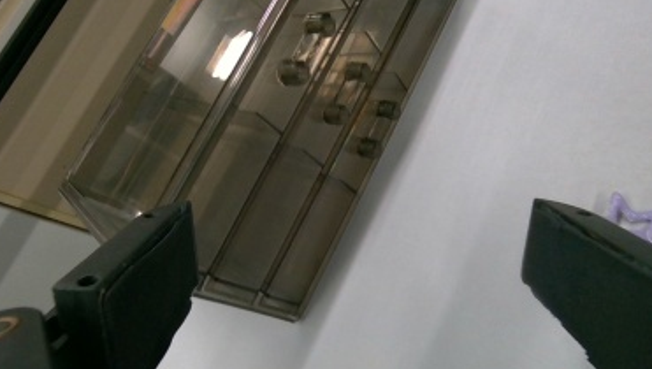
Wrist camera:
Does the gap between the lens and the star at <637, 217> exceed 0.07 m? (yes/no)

Yes.

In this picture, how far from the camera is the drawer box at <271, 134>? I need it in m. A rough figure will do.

I'd say 0.18 m.

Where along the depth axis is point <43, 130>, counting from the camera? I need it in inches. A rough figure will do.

I'd say 40 in.

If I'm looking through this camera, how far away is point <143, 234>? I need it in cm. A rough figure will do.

Around 8 cm.

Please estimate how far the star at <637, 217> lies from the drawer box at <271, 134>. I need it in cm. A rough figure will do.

Looks like 15 cm.

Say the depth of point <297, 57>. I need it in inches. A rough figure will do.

Roughly 7 in from the viewpoint.

